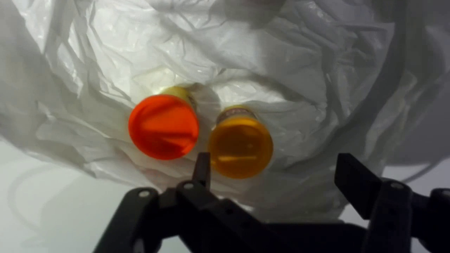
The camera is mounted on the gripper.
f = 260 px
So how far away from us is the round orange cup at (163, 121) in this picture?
182 millimeters

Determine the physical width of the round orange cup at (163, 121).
50 millimeters

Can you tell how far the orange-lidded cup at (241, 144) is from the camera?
187 millimeters

